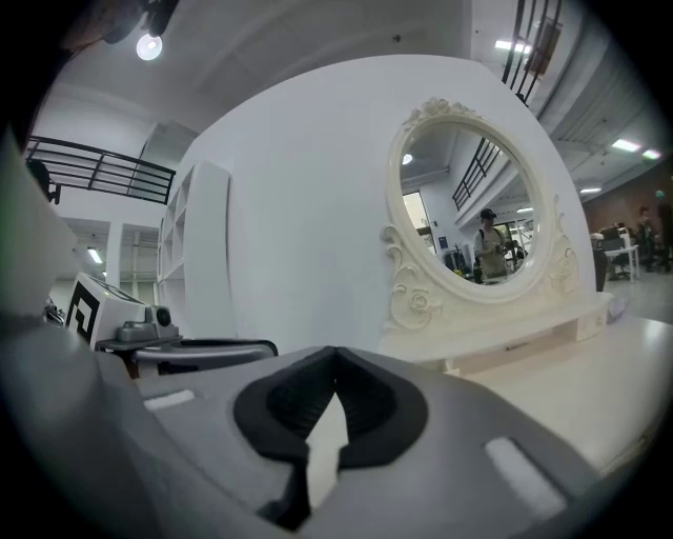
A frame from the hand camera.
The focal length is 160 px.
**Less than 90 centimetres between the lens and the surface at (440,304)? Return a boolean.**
true

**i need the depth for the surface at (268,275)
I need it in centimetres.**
about 69.3 centimetres

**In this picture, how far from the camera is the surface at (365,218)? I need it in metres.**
about 0.520 metres

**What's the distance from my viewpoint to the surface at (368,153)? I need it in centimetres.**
about 51.4 centimetres

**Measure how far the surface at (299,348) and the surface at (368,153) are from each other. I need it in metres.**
about 0.828 metres

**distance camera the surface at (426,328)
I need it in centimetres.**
about 40.0 centimetres

